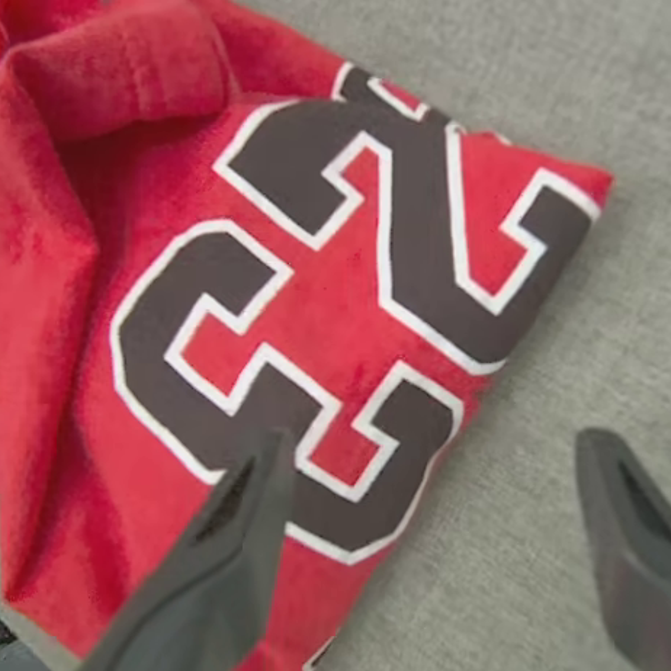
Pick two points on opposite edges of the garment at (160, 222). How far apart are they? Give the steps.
Real size ~ 13.6 cm
Opposite edges: (0, 539), (265, 18)
Size in the image = sqrt((265 - 0)**2 + (539 - 18)**2) = 585 px
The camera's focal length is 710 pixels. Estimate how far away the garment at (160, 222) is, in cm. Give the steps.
Distance = focal length * real size / size in the image = 710 * 13.6 / 585 = 16.5 cm
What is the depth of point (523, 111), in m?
0.161
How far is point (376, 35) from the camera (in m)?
0.175
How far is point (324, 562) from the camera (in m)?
0.153
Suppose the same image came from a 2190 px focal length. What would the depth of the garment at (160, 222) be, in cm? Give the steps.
Distance = focal length * real size / size in the image = 2190 * 13.6 / 585 = 50.9 cm
